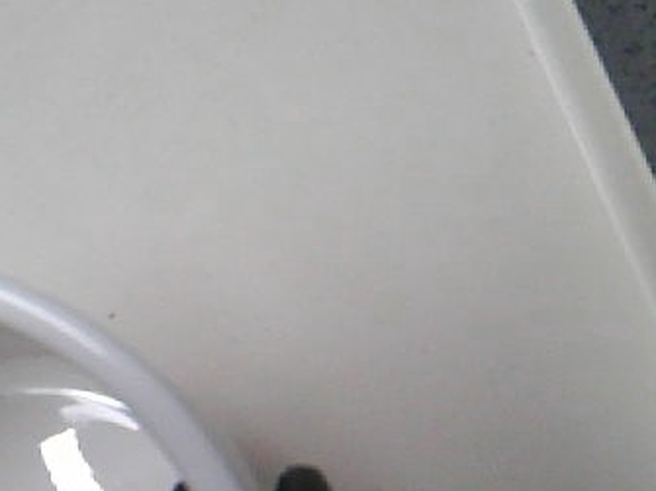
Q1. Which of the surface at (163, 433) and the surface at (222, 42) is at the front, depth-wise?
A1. the surface at (163, 433)

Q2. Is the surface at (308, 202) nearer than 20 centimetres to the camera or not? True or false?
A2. false

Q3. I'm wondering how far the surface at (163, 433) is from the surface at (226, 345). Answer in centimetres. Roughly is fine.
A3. about 14 centimetres

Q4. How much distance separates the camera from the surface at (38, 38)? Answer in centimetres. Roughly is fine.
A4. about 25 centimetres

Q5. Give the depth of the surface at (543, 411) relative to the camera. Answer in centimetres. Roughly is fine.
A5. about 26 centimetres

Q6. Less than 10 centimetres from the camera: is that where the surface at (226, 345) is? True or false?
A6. false

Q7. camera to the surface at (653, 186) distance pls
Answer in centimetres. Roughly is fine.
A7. about 26 centimetres

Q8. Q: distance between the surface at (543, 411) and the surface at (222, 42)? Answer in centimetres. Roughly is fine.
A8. about 13 centimetres

